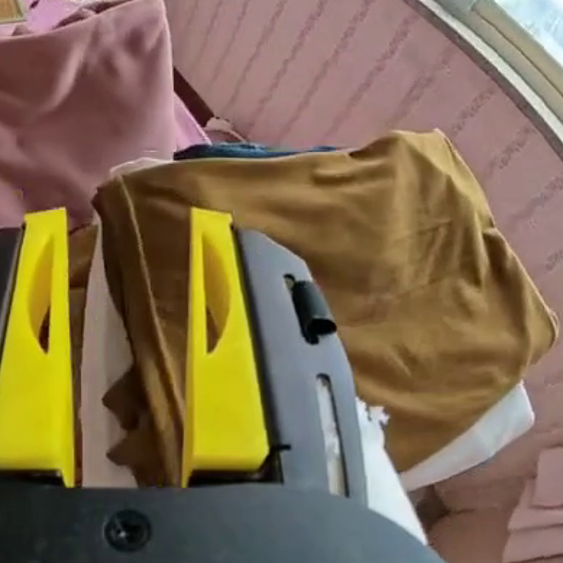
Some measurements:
**Question:** What is the Euclidean distance between the spot at pixel 413,107 and the spot at pixel 155,332? In millimetres, please.
**Answer:** 1105mm

**Question:** Q: distance between the spot at pixel 187,39 and the spot at pixel 310,81? In millimetres, please.
**Answer:** 719mm

**Question:** please estimate depth for the spot at pixel 155,332
In millimetres, please.
**Answer:** 201mm

**Question:** Say the depth of the spot at pixel 320,19. In millimetres, please.
**Answer:** 1150mm

**Question:** how about the spot at pixel 187,39, is it farther than 2300mm from the camera
(Y/N)
**Answer:** N

**Question:** Is it the spot at pixel 310,81 or the spot at pixel 434,44 that's closer to the camera?
**Answer:** The spot at pixel 434,44

